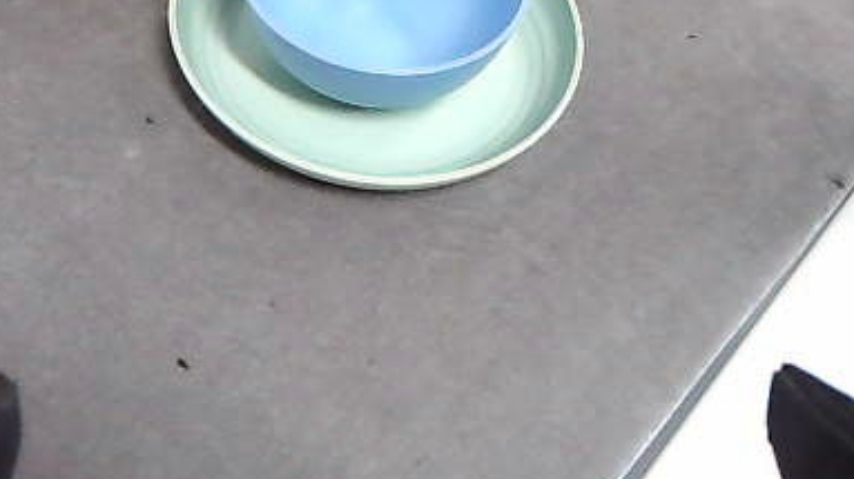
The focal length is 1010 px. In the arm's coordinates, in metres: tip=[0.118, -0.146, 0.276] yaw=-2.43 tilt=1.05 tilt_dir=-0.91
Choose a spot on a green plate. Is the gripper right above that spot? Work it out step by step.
Green plate: pixel (527, 76)
Going straight down, the gripper lands: below the image
Offset right in the image ≈ 0.086 m
Offset up in the image ≈ 0.291 m
Image right, in the arm's axes = (cos(yaw), sin(yaw)) = (cos(-2.43), sin(-2.43)) = (-0.757, -0.653)
Image up, in the arm's axes = (-sin(yaw), cos(yaw)) = (0.653, -0.757)
Move = offset right × image right + offset up × image up = 0.086 × (-0.757, -0.653) + 0.291 × (0.653, -0.757) = (0.125, -0.276) m
New position = tip + move = (0.118, -0.146) + (0.125, -0.276) = (0.243, -0.422) m
Distance to move = √(0.125² + (-0.276)²) = 0.303 m
Lined up (within 0.02 m)? 0.303 ≥ 0.02, so no
